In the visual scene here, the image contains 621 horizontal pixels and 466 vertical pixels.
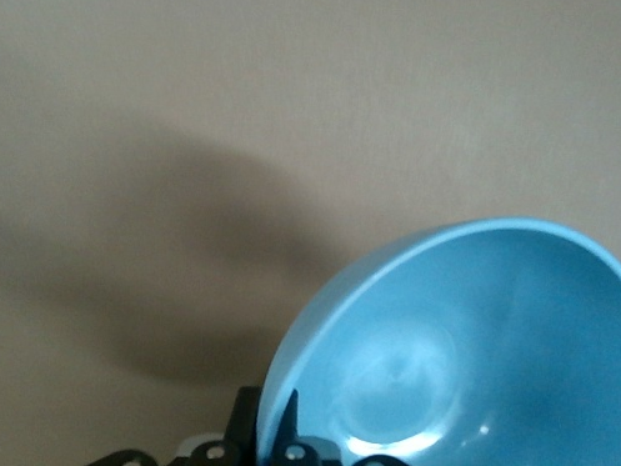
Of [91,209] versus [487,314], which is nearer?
[487,314]

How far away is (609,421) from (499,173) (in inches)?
6.71

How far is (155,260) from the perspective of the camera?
262mm

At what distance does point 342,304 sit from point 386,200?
173 mm

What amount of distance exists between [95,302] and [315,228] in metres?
0.129

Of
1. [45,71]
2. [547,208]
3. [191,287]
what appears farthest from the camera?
[547,208]

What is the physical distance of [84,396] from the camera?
27.2cm

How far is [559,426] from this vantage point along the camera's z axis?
17.5 centimetres

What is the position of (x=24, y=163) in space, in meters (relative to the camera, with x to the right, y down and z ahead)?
(-0.141, -0.034, 0.235)

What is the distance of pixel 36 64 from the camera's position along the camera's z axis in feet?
0.740

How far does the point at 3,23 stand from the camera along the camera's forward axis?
21.8cm

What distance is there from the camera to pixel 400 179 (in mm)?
285

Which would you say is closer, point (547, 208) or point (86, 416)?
point (86, 416)

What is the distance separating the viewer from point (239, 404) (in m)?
0.146

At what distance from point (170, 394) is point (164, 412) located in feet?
0.044

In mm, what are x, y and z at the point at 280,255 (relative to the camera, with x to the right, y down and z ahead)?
(-17, 13, 279)

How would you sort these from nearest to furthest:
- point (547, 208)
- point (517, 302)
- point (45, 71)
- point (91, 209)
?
point (517, 302)
point (45, 71)
point (91, 209)
point (547, 208)

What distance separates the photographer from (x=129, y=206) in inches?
9.92

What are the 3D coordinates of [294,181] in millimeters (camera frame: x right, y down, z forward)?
(-9, -28, 270)

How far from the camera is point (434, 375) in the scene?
0.194 meters

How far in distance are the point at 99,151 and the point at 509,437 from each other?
0.744ft

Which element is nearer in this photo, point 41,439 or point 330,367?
point 330,367

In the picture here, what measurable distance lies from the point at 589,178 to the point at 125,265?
0.290 metres
